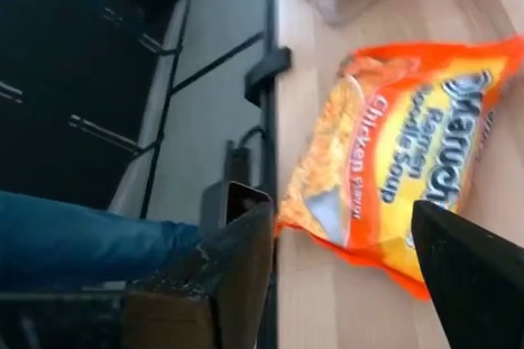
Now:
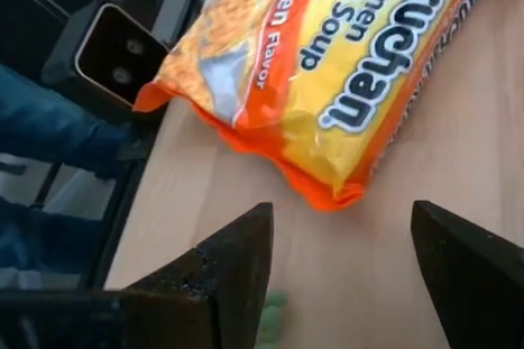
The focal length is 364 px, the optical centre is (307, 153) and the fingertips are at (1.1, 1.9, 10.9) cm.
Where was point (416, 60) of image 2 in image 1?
[463, 188]
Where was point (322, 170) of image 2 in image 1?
[416, 272]
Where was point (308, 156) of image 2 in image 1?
[403, 263]
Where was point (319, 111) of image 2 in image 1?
[404, 232]
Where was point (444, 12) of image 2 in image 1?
[473, 149]
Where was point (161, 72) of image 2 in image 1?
[281, 214]
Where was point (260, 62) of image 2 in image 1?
[352, 199]
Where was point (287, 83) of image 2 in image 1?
[376, 214]
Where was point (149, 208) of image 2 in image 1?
[293, 320]
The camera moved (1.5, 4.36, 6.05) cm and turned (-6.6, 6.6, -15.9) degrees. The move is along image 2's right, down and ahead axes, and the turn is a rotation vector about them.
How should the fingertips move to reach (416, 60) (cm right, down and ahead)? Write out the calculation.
Same point in image 1: (463, 188)
Lens distortion: small
Corrected for the turn = (463, 188) rotated by (6.6, -6.6, 15.9) degrees = (406, 180)
Disparity in y = 180 - 60 = 120 px
Pixels from centre = 180 - 153 = 27 px
Depth = (focal length × move down - pixels from centre × move ahead) / disparity = (364 × 4.36 - 27 × 6.05) / 120 = (1587.04 - 163.35) / 120 = 1423.69 / 120 = 11.9 cm
Right of the camera = (x - centre x) × depth / focal length = (416 - 307) × 11.9 / 364 = 3.6 cm
Down from the camera = (y - centre y) × depth / focal length = (60 - 153) × 11.9 / 364 = -3.0 cm
Offset = (right, down, depth) - fingertips = (3.6, -3.0, 11.9) - (1.1, 1.9, 10.9) = (2.5, -4.9, 1.0) cm
Between the fingers? no
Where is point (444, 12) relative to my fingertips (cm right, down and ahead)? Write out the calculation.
Same point in image 1: (473, 149)
Lens distortion: small
Corrected for the turn = (473, 149) rotated by (6.6, -6.6, 15.9) degrees = (426, 147)
Disparity in y = 147 - 12 = 135 px
Pixels from centre = 147 - 153 = -6 px
Depth = (focal length × move down - pixels from centre × move ahead) / disparity = (364 × 4.36 - (-6) × 6.05) / 135 = (1587.04 - (-36.3)) / 135 = 1623.34 / 135 = 12.0 cm
Right of the camera = (x - centre x) × depth / focal length = (444 - 307) × 12.0 / 364 = 4.5 cm
Down from the camera = (y - centre y) × depth / focal length = (12 - 153) × 12.0 / 364 = -4.6 cm
Offset = (right, down, depth) - fingertips = (4.5, -4.6, 12.0) - (1.1, 1.9, 10.9) = (3.4, -6.5, 1.1) cm
Between the fingers? no
